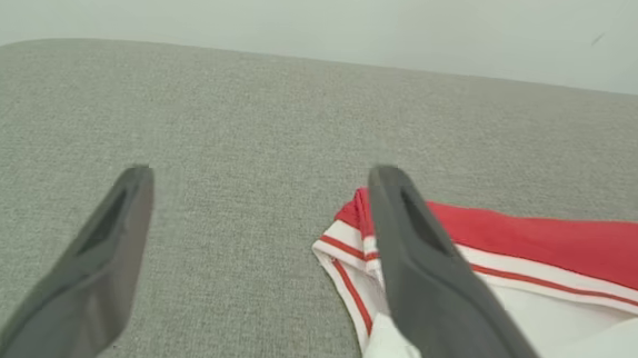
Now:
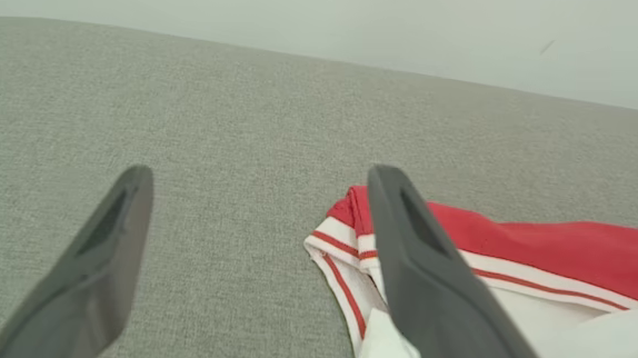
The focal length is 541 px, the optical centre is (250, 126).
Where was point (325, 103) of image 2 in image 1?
[379, 111]
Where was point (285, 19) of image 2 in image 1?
[324, 26]
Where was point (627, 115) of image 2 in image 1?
out of view
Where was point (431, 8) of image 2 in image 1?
[475, 7]
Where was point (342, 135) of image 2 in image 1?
[402, 142]
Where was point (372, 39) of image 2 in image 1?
[415, 42]
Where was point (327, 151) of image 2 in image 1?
[388, 160]
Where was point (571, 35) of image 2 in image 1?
[623, 27]
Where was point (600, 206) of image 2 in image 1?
out of view
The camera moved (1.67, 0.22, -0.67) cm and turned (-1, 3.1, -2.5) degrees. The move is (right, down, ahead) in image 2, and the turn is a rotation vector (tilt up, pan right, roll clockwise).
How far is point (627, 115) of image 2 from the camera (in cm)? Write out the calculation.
Same point in image 1: out of view, so can't triangulate
Depth ≈ 47.3 cm
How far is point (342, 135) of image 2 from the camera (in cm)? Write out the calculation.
Same point in image 1: (402, 142)
Lens distortion: small
Without the rotation = (402, 142) rotated by (1, -3.1, 2.5) degrees = (370, 138)
Parallax in x = 370 - 342 = 28 px
Pixels from centre = 370 - 250 = 120 px
Depth = (focal length · move right - pixels from centre · move ahead) / parallax = (541 · 1.67 - 120 · (-0.67)) / 28 = (903.47 - (-80.4)) / 28 = 983.87 / 28 = 35.1 cm
